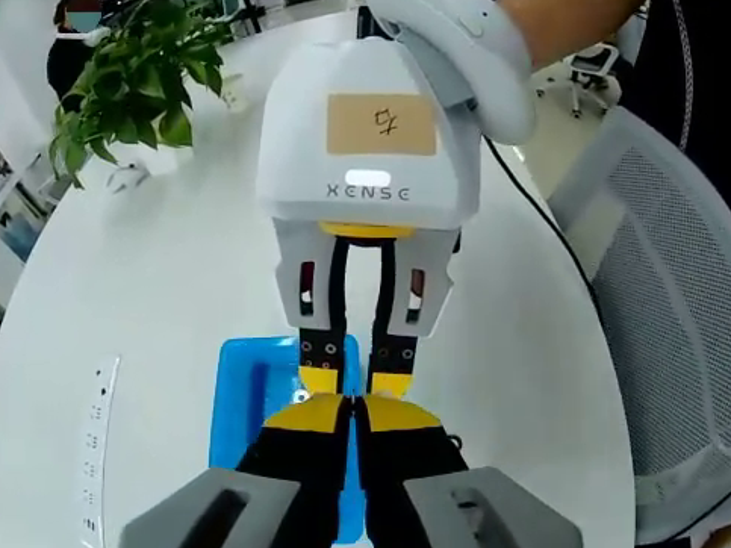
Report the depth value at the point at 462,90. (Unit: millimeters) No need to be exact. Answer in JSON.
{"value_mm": 69}
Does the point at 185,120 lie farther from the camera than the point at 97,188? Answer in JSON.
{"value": false}
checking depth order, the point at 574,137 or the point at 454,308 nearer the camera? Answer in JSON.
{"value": "point at 454,308"}
